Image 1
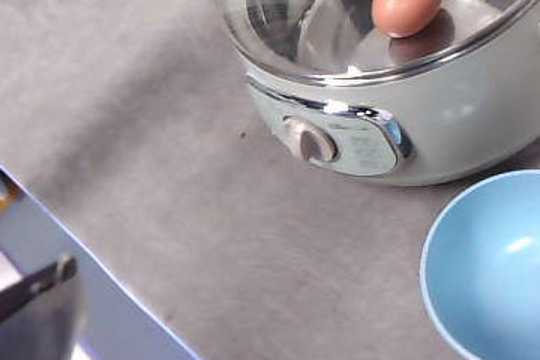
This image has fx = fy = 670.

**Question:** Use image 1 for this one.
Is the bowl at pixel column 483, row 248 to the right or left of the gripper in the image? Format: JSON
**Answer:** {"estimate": "right"}

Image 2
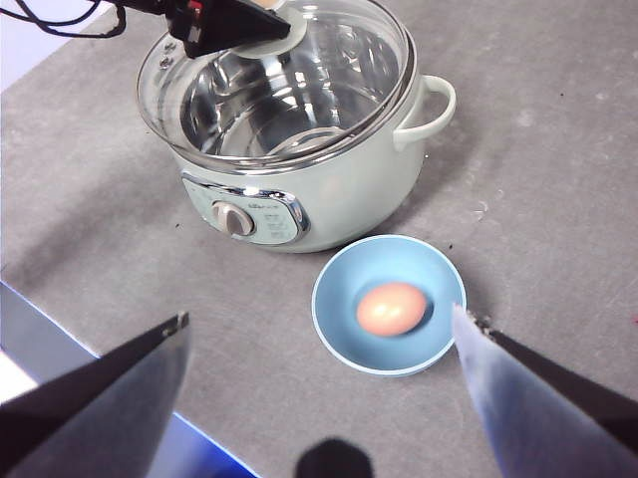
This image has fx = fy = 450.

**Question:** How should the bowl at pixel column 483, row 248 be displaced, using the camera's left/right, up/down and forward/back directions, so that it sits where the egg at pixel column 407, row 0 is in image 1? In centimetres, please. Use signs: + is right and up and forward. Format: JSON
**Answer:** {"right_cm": -4.1, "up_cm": 16.3, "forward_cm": 4.9}

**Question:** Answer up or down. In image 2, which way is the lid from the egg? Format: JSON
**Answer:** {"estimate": "up"}

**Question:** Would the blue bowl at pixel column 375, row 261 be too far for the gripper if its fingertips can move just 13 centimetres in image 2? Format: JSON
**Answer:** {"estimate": true}

